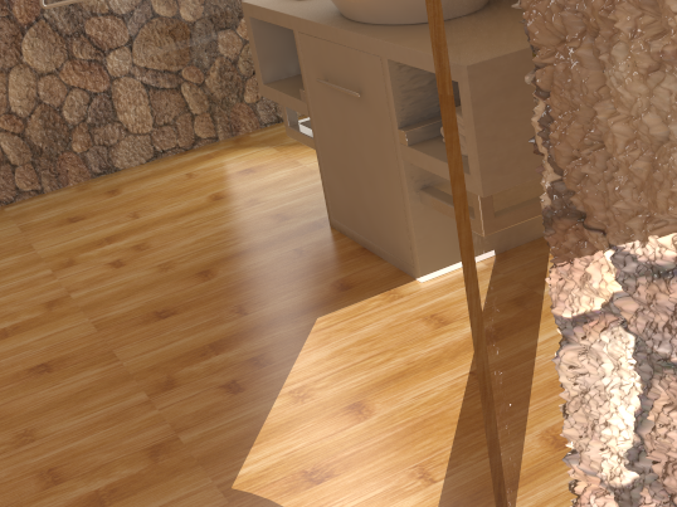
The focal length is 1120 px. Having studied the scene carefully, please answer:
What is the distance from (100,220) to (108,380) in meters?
1.01

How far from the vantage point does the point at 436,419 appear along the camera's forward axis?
2.03m

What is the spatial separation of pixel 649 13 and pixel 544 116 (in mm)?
100

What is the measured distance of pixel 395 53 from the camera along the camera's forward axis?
7.56 feet

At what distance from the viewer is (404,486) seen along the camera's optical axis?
1869 millimetres

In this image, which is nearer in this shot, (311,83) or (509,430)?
(509,430)

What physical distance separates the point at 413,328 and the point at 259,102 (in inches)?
65.6

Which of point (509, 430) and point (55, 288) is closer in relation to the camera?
point (509, 430)

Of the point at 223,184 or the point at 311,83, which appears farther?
the point at 223,184

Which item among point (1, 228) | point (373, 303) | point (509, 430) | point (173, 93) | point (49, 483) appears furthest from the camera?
point (173, 93)

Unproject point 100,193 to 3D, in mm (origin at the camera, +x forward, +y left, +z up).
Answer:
(3543, 742, 190)

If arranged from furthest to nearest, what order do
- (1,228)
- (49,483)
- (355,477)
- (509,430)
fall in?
1. (1,228)
2. (49,483)
3. (355,477)
4. (509,430)

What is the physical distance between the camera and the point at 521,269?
1.95 feet

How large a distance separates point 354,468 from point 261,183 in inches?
61.9

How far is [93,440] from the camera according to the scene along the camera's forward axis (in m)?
2.18

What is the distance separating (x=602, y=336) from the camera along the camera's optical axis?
54 cm

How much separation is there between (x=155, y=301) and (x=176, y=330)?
19cm

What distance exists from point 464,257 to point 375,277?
1985mm

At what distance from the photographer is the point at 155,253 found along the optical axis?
300cm

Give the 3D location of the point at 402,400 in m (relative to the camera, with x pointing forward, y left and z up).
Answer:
(2.12, -0.12, -0.28)

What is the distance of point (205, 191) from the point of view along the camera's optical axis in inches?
133

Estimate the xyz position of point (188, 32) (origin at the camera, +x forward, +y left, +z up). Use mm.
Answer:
(3646, 486, 719)

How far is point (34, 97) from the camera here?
349cm
